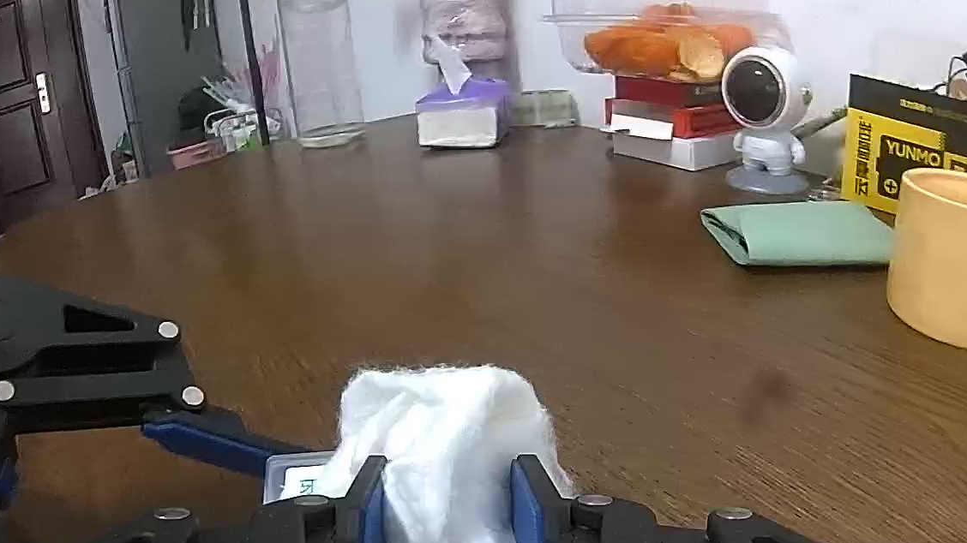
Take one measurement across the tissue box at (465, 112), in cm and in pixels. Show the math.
Real size ≈ 10.9 cm
Endpoints: (417, 112), (505, 112)
Size in the image = 505 - 417 = 88 px
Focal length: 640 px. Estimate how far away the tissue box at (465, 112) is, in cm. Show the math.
Distance = focal length × real size / size in the image = 640 × 10.9 / 88 = 79.3 cm
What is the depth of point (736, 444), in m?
0.235
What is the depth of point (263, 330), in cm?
37.4
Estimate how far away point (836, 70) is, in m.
0.518
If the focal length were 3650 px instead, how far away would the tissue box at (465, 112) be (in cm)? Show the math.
Distance = focal length × real size / size in the image = 3650 × 10.9 / 88 = 452.1 cm
